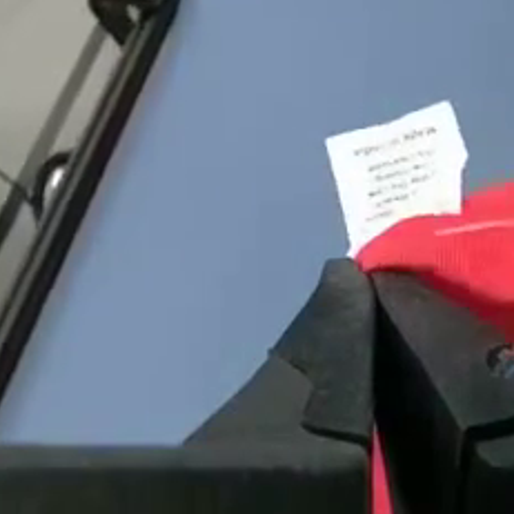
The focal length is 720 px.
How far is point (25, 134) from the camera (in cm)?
203.4
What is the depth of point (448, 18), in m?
0.49
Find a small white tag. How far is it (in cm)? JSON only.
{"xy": [397, 161], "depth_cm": 44.1}
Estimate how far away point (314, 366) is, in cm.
7.1
